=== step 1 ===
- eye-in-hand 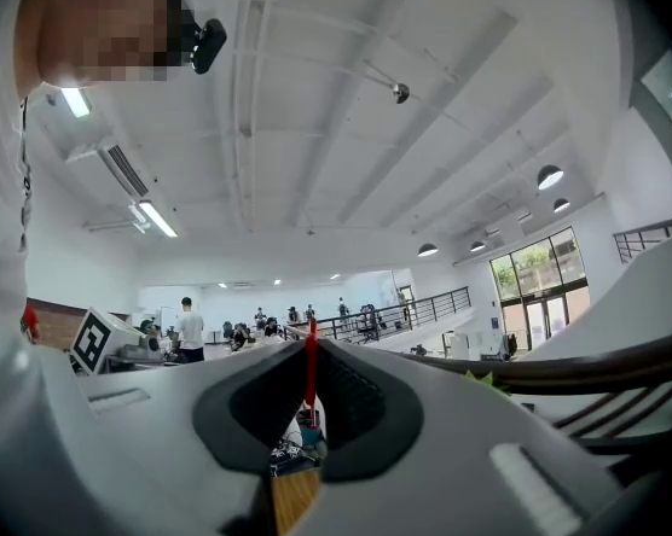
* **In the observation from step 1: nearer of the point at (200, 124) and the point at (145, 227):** point at (200, 124)
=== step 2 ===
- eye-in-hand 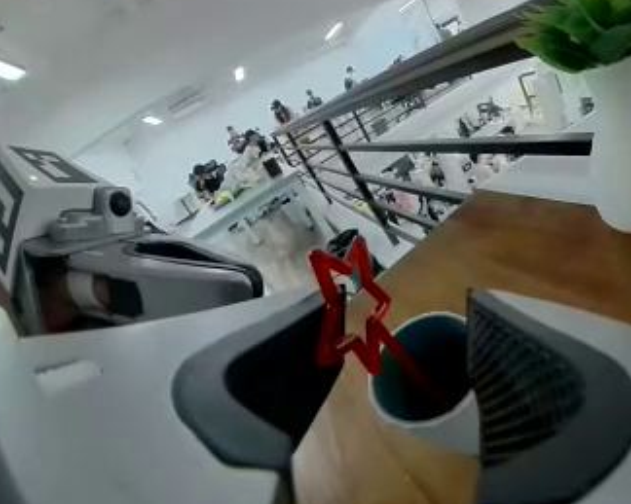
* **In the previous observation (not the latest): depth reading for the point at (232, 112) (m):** 1.49
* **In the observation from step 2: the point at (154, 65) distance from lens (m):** 3.57
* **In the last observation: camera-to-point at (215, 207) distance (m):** 2.29
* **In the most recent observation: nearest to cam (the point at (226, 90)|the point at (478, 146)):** point at (478, 146)
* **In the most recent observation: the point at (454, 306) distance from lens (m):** 0.36
